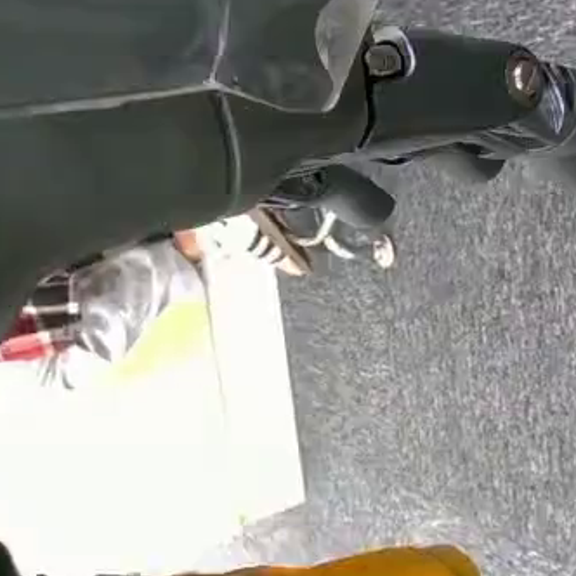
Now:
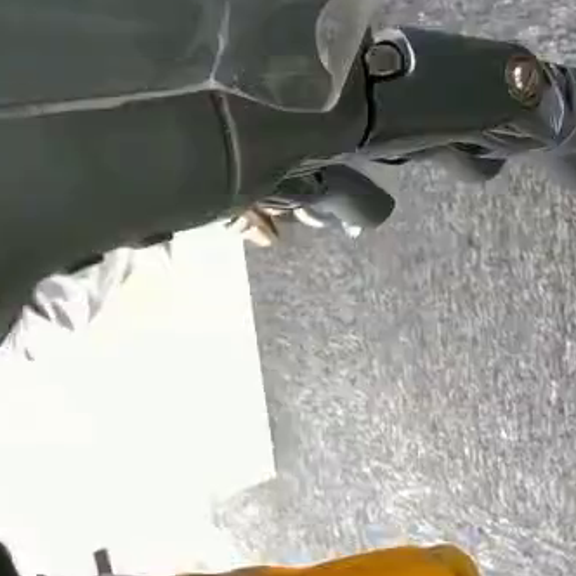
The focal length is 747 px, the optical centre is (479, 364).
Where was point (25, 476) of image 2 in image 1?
[61, 501]
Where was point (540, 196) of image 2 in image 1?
[571, 232]
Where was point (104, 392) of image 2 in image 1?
[139, 419]
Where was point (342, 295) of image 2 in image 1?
[373, 325]
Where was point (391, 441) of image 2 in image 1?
[420, 471]
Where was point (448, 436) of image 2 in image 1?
[478, 467]
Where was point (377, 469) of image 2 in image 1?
[406, 498]
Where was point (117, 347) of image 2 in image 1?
[152, 375]
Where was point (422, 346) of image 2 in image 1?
[452, 377]
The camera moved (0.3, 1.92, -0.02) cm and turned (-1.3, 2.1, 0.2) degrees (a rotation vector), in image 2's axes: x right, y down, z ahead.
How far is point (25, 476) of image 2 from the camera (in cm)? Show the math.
Same point in image 1: (61, 501)
Lens distortion: too large to triangulate
Estimated depth ≈ 118.8 cm
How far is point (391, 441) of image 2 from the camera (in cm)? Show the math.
Same point in image 1: (420, 471)
Lens distortion: small
With the camera's turn undone = (420, 471) rotated by (1.3, -2.1, -0.2) degrees = (393, 454)
Shift in y = 454 - 441 = 13 px
Pixels from centre = 454 - 364 = 90 px
Depth = (focal length · move down - pixels from centre · move ahead) / shift = (747 · 1.92 - 90 · (-0.02)) / 13 = (1434.24 - (-1.8)) / 13 = 1436.04 / 13 = 110.5 cm
